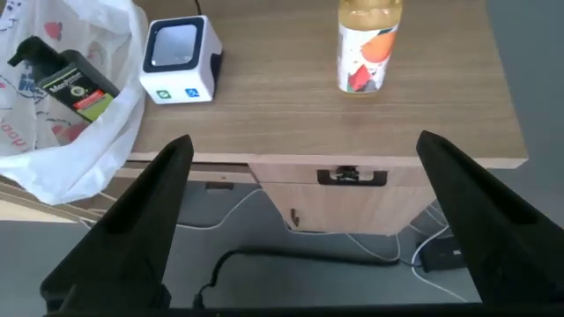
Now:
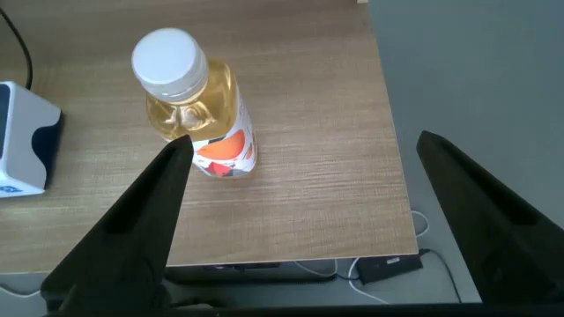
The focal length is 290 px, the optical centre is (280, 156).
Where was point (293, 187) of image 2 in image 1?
[412, 106]
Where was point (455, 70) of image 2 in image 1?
[535, 74]
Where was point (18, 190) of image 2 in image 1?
[197, 95]
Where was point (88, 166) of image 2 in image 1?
[242, 86]
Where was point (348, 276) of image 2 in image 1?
[411, 263]
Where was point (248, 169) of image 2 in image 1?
[378, 86]
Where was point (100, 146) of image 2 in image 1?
[251, 72]
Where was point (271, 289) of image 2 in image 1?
[333, 265]
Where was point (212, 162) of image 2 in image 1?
[363, 65]
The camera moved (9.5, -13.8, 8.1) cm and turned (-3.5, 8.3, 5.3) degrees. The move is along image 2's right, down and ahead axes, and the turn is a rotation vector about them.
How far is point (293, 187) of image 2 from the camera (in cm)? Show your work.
Match in image 1: (412, 106)
Lens distortion: small
Corrected for the turn = (412, 106) rotated by (3.5, -8.3, -5.3) degrees = (360, 81)
Shift in y = 81 - 187 = -106 px
Pixels from centre = 81 - 156 = -75 px
Depth = (focal length * move down - pixels from centre * move ahead) / shift = (290 * (-13.8) - (-75) * 8.1) / (-106) = (-4002 - (-607.5)) / (-106) = -3394.5 / (-106) = 32.0 cm
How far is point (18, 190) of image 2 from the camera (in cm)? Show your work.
Match in image 1: (197, 95)
Lens distortion: small
Corrected for the turn = (197, 95) rotated by (3.5, -8.3, -5.3) degrees = (141, 83)
Shift in x = 141 - 18 = 123 px
Pixels from centre = 141 - 280 = -139 px
Depth = (focal length * move right - pixels from centre * move ahead) / shift = (290 * 9.5 - (-139) * 8.1) / 123 = (2755 - (-1125.9)) / 123 = 3880.9 / 123 = 31.6 cm
